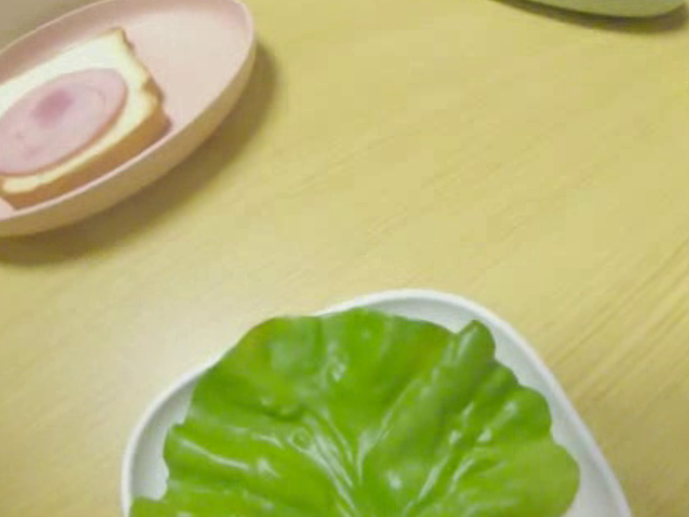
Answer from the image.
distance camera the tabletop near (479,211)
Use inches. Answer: Around 8.6 inches
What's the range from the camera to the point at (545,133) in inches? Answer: Around 9.6 inches
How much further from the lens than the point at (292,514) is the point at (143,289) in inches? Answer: Around 3.0 inches
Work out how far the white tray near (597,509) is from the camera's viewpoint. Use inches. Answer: Around 5.5 inches
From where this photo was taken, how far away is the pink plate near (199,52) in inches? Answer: Around 11.1 inches
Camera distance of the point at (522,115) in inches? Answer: Around 10.0 inches
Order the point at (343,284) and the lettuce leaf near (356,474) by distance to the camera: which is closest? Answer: The lettuce leaf near (356,474)
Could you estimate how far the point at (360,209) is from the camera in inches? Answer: Around 8.8 inches
